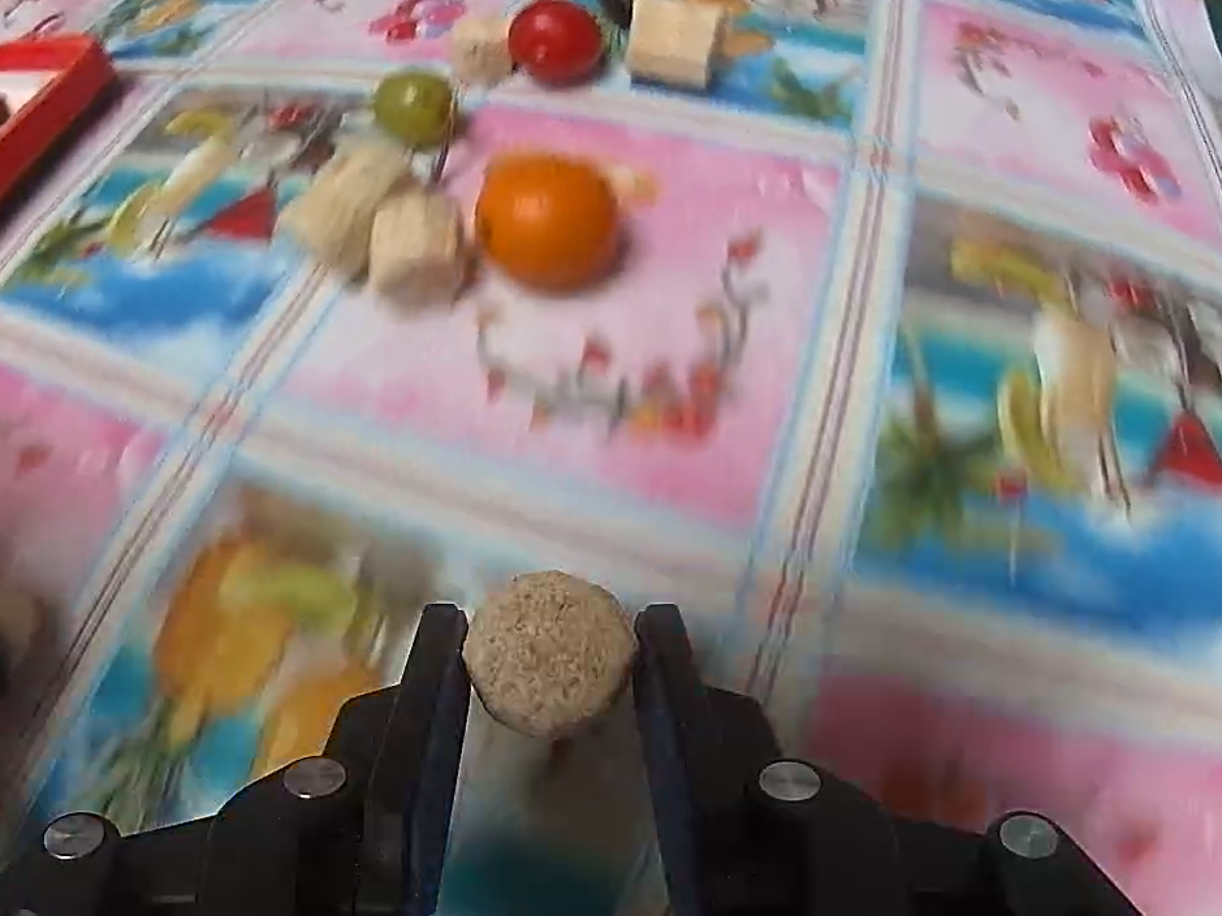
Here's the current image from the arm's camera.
Say the depth of the speckled fruit at pixel (x=549, y=652). Use meters.
0.10 m

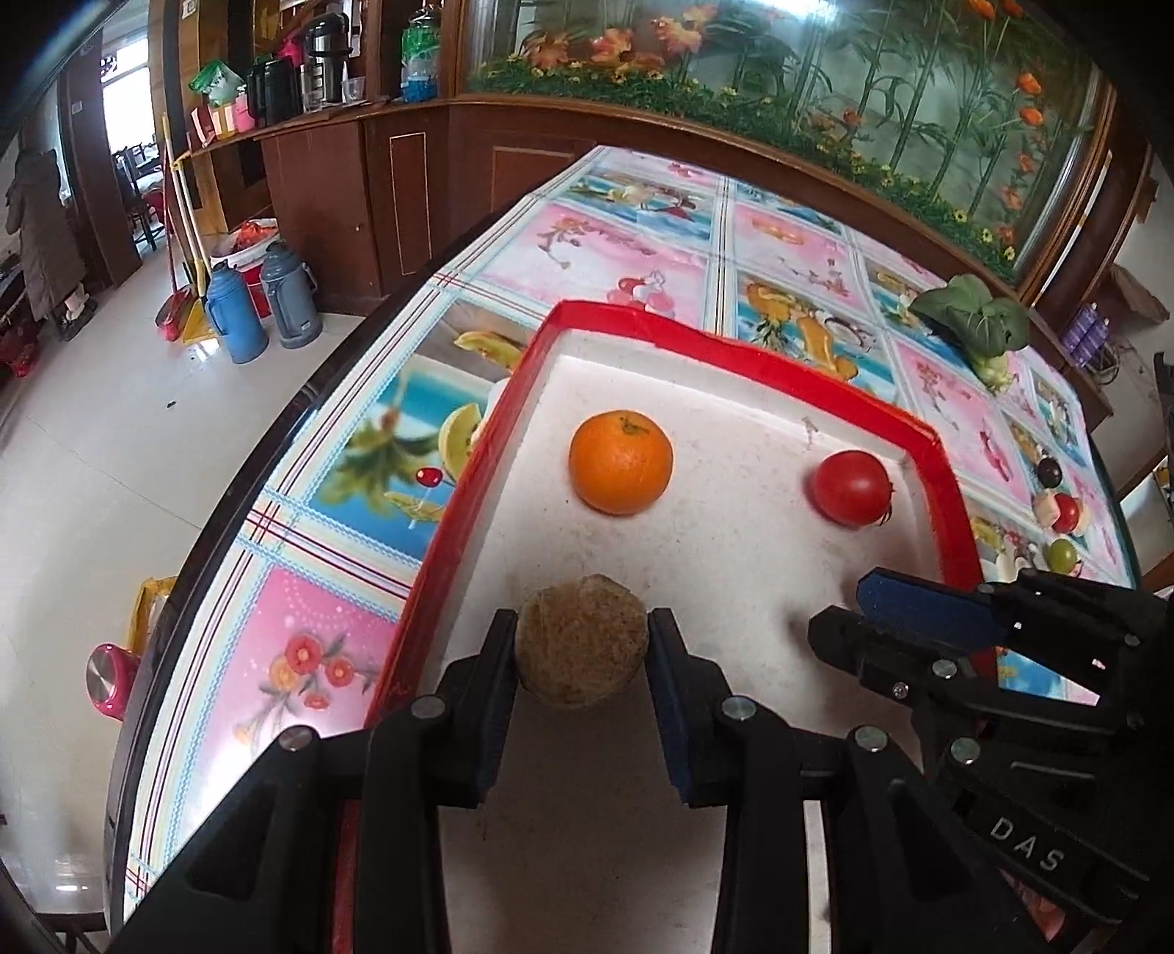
Say the depth of the tomato at pixel (x=850, y=486). Use meters.
0.15 m

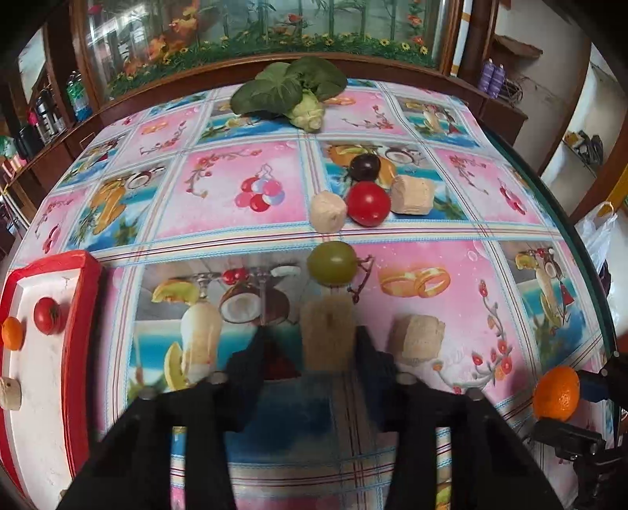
Say the depth of the beige chunk at pixel (x=325, y=337). Use meters.
0.11 m

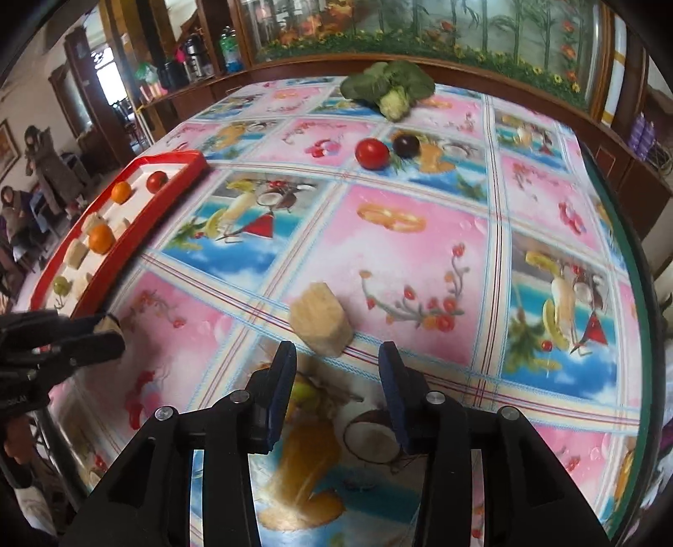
Say the depth of the leafy vegetable at pixel (x=389, y=90). Use meters.
0.28 m

